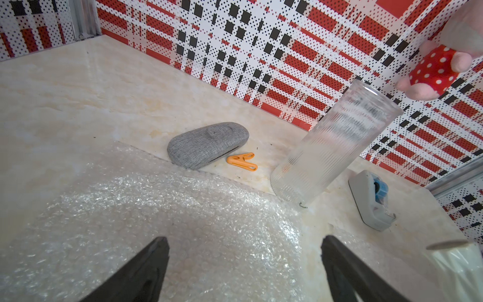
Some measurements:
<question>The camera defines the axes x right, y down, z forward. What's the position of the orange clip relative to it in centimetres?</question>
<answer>(-1.3, 1.9, 31.1)</answer>
